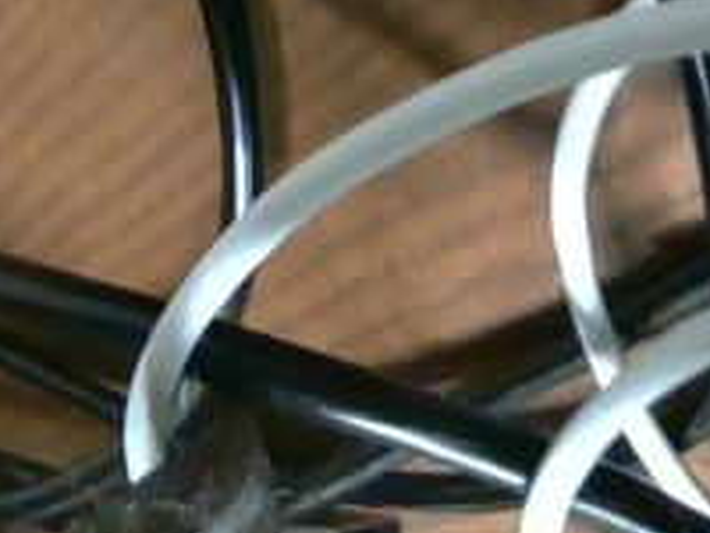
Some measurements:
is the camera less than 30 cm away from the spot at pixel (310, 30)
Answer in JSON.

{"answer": true}

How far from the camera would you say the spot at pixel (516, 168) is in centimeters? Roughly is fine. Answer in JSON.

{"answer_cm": 10}

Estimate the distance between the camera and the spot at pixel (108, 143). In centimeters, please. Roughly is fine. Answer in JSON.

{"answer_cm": 13}

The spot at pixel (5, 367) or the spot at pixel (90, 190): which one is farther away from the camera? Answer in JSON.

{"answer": "spot at pixel (5, 367)"}

